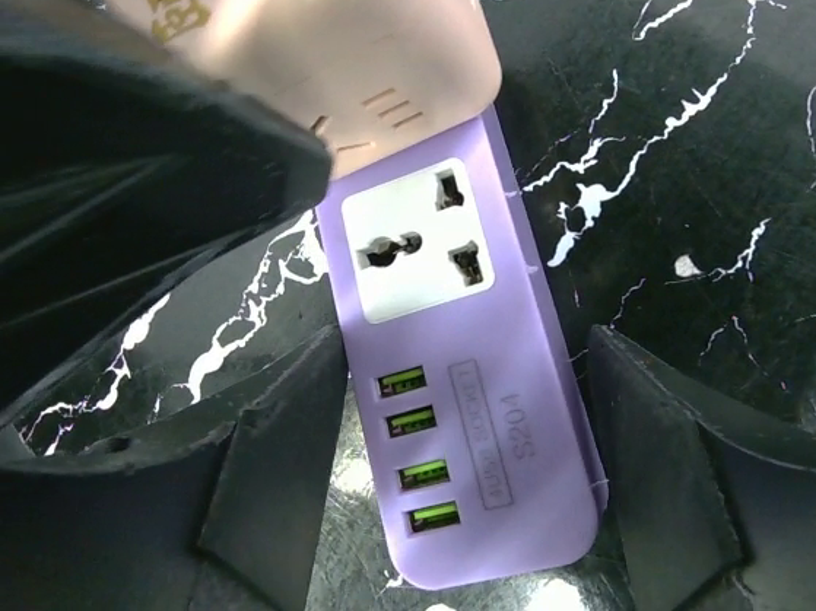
To push the purple socket strip away from the plug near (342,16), which side of the purple socket strip does my hand go on, left or right, from the camera's view?
left
To bring the plug toward the purple socket strip, should the gripper drag it rightward in the image?
yes
